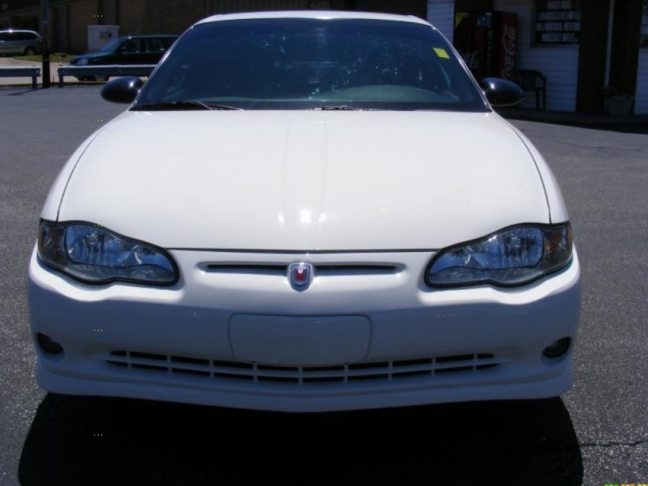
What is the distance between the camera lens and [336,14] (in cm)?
455

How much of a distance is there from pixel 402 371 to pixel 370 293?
301mm

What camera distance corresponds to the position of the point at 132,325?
2.55 m

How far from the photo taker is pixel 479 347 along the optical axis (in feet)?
8.49

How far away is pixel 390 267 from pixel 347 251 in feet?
0.48

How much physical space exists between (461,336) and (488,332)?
9 centimetres

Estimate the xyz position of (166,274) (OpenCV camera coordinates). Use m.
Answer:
(-0.51, 0.10, 2.60)

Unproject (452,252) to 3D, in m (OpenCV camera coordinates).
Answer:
(0.42, 0.03, 2.62)

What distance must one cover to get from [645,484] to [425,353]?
0.93 metres

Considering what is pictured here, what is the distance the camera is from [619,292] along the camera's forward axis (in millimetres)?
4923

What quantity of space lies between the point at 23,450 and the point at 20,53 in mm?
46838

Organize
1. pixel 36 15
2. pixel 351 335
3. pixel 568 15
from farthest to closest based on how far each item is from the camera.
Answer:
1. pixel 36 15
2. pixel 568 15
3. pixel 351 335

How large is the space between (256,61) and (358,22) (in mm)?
700

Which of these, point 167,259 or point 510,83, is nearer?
point 167,259

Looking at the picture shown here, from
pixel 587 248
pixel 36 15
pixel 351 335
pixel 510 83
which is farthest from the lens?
pixel 36 15

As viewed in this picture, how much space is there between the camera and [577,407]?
3.35m

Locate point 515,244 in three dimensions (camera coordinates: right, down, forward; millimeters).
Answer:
(638, 6, 2703)

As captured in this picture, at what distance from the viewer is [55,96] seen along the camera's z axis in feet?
65.2

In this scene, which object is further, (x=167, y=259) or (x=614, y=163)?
(x=614, y=163)

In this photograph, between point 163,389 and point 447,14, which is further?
point 447,14

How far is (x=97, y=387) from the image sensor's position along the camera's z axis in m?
2.69

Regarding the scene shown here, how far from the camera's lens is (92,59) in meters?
26.0

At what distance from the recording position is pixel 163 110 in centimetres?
379
